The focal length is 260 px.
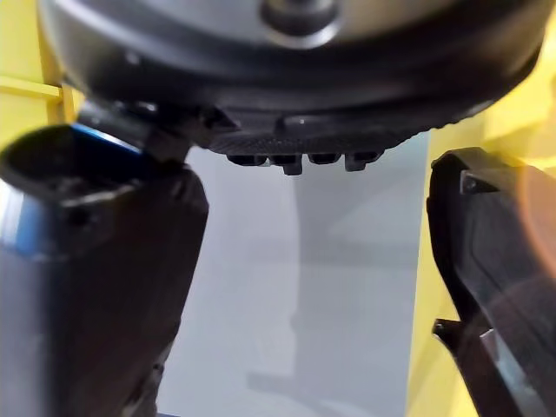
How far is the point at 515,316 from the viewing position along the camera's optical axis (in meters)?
0.084

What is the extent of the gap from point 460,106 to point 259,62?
0.047m

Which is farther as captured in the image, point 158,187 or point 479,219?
point 479,219

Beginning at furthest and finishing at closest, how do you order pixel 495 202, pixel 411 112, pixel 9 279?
pixel 495 202, pixel 411 112, pixel 9 279

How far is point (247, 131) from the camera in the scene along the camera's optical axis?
2.73 inches

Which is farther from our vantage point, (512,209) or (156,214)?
(512,209)

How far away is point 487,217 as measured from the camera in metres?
0.087

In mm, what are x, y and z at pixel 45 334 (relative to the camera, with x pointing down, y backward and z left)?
(21, -44, 41)

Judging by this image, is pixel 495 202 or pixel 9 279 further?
pixel 495 202

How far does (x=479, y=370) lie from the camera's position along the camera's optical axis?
0.106 m

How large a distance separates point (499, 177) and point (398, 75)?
62 mm

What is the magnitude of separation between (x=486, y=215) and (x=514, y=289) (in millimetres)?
25

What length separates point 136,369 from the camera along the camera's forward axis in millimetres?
65

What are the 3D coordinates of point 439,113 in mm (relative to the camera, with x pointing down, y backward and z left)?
(-24, -62, -37)

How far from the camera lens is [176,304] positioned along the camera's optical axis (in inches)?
2.70

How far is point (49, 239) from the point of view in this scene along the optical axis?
1.55 inches

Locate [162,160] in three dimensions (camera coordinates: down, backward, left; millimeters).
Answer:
(-13, -62, 29)

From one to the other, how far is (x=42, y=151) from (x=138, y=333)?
4.2cm

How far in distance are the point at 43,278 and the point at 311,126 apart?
0.060 m

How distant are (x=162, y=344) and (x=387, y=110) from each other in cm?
8.0

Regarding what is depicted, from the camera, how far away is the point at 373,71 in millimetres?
51

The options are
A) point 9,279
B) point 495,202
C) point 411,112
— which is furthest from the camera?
point 495,202

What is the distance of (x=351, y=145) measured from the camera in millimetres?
79
